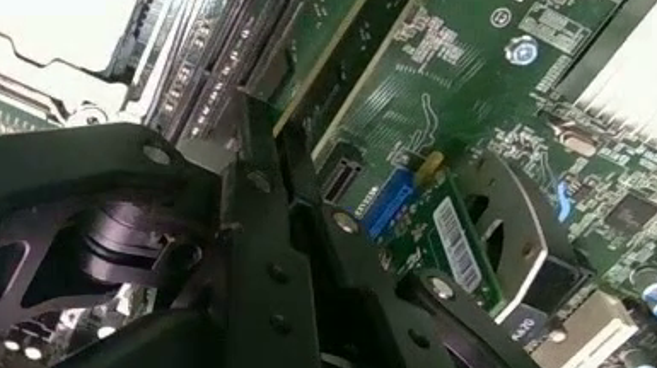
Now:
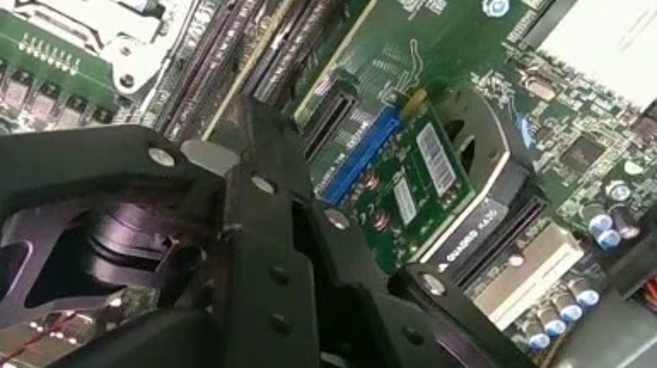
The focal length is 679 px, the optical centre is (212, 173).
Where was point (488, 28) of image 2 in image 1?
[513, 77]
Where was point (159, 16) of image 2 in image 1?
[128, 80]
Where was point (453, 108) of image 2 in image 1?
[474, 179]
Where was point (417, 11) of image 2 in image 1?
[428, 61]
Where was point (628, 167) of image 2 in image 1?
out of view
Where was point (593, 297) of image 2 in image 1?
out of view
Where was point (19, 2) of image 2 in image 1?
out of view
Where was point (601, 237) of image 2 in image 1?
out of view
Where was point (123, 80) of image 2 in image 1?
hidden
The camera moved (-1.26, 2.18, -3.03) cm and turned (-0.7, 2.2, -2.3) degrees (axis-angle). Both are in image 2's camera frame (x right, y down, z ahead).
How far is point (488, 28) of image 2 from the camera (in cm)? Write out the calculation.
Match in image 1: (513, 77)
Lens distortion: small
With the camera's turn undone = (513, 77) rotated by (0.7, -2.2, 2.3) degrees = (486, 82)
Disparity in y = 82 − 28 = 54 px
Pixels from centre = 82 − 173 = -91 px
Depth = (focal length × move down − pixels from centre × move ahead) ÷ disparity = (679 × 2.18 − (-91) × (-3.03)) ÷ 54 = (1480.22 − 275.73) ÷ 54 = 1204.49 ÷ 54 = 22.3 cm
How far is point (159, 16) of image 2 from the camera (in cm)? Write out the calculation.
Match in image 1: (128, 80)
Lens distortion: small
With the camera's turn undone = (128, 80) rotated by (0.7, -2.2, 2.3) degrees = (105, 67)
Disparity in x = 105 − 159 = -54 px
Pixels from centre = 105 − 212 = -107 px
Depth = (focal length × move right − pixels from centre × move ahead) ÷ disparity = (679 × (-1.26) − (-107) × (-3.03)) ÷ (-54) = (-855.54 − 324.21) ÷ (-54) = -1179.75 ÷ (-54) = 21.8 cm
